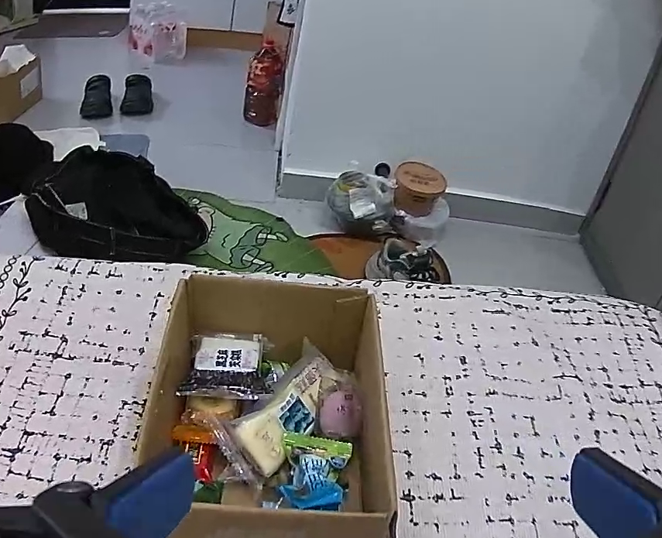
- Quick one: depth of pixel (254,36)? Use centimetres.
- 239.3 cm
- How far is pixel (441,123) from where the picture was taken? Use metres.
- 1.475 m
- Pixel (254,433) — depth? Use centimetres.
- 38.0 cm
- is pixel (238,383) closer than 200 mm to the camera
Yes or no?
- no
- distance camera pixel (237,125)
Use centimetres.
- 184.4 cm
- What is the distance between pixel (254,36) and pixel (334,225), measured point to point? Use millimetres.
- 1335 mm
